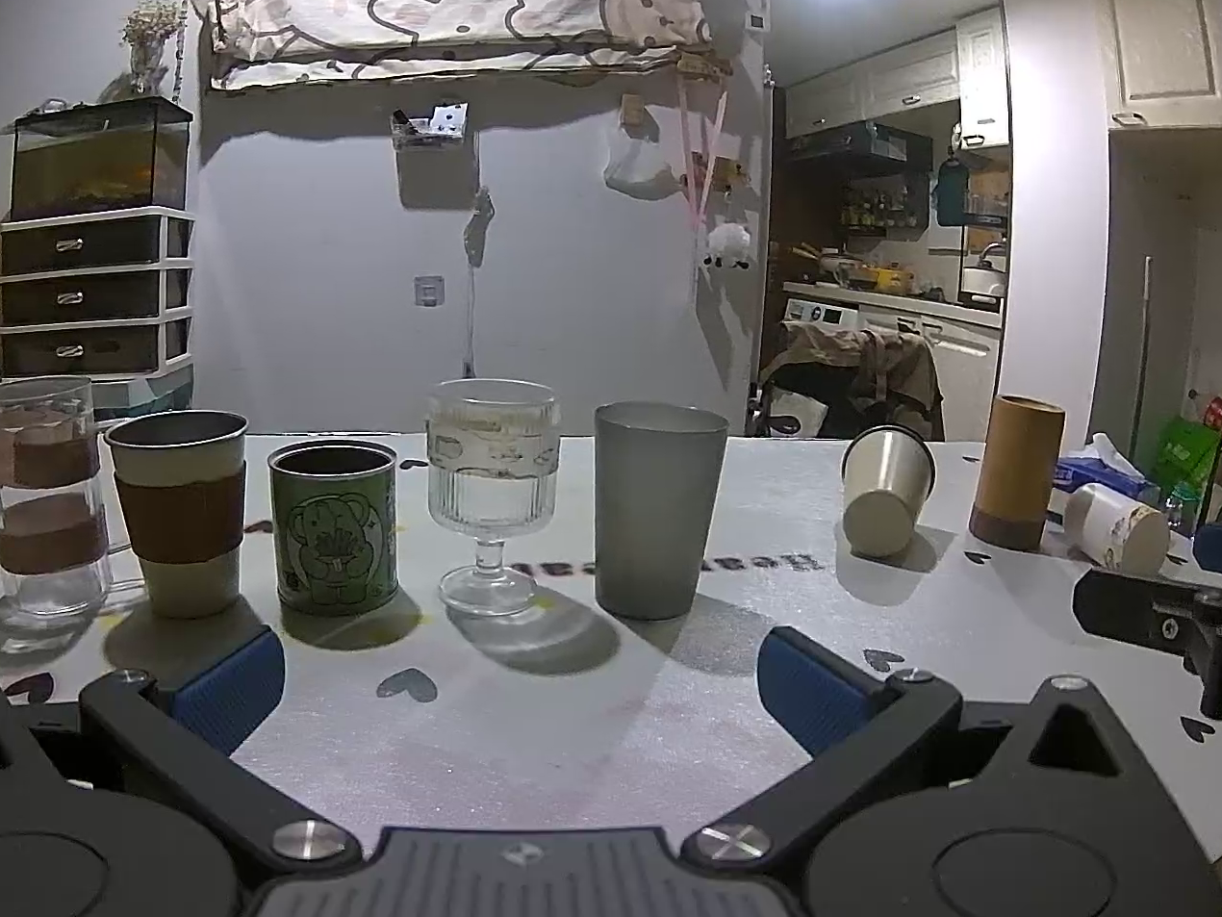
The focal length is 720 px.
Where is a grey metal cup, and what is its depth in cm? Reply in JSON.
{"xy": [658, 454], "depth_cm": 36.2}
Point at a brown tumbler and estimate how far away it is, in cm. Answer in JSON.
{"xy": [1028, 428], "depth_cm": 46.7}
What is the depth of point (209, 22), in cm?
105.8
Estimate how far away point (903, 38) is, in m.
2.081
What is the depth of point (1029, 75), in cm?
148.9
